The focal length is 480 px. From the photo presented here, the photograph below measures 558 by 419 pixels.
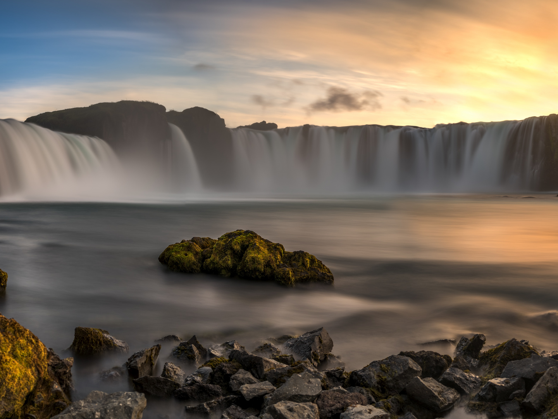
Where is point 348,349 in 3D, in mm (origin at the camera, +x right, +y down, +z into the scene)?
(692, 1390, 4751)

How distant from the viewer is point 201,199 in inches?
1531

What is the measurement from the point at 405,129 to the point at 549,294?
5860cm

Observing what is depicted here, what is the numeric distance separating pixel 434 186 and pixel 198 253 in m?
56.8

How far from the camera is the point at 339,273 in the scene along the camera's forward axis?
8.69 metres

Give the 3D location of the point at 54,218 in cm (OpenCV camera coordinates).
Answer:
(-893, 36, 1970)

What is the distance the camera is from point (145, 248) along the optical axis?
11745 millimetres

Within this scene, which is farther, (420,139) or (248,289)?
(420,139)

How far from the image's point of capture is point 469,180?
58317 mm

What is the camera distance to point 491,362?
4.14 meters

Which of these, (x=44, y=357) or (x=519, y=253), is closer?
(x=44, y=357)

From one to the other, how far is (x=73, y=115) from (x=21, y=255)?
5094 cm

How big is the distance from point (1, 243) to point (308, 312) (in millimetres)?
9453

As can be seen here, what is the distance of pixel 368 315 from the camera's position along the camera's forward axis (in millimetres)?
5977

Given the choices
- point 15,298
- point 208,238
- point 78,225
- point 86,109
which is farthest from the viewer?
point 86,109

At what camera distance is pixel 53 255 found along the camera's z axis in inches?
428

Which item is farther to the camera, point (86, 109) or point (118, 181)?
point (86, 109)

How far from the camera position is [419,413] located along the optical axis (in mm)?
3370

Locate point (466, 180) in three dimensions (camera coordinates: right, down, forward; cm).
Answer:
(2318, -352, 5846)

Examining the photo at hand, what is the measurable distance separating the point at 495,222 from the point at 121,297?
55.3ft

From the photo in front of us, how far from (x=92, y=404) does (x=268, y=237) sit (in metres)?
11.5

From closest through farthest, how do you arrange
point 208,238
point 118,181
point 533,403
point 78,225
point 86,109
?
point 533,403 → point 208,238 → point 78,225 → point 118,181 → point 86,109

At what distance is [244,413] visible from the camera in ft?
10.4
